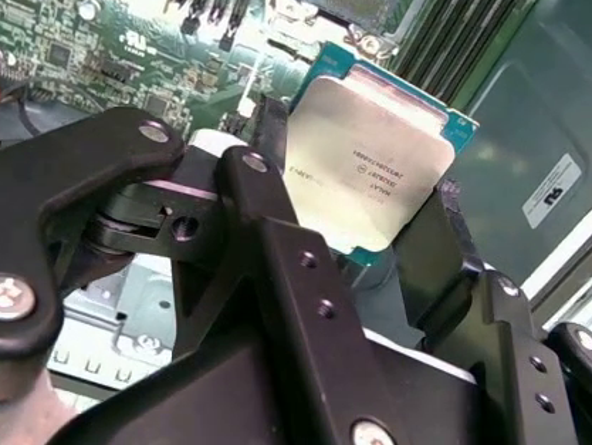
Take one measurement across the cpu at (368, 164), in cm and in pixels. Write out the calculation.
Physical size: about 4.1 cm
Opposite edges: (288, 118), (426, 197)
Size in pixels = sqrt((426 - 288)^2 + (197 - 118)^2) = 159 px
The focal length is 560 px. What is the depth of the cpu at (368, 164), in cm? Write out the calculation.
Depth = focal length * physical size / size in pixels = 560 * 4.1 / 159 = 14.4 cm
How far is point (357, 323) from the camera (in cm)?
7.9
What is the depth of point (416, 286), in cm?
13.9
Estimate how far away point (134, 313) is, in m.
0.311
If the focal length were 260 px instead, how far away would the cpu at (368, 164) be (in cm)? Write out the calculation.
Depth = focal length * physical size / size in pixels = 260 * 4.1 / 159 = 6.7 cm
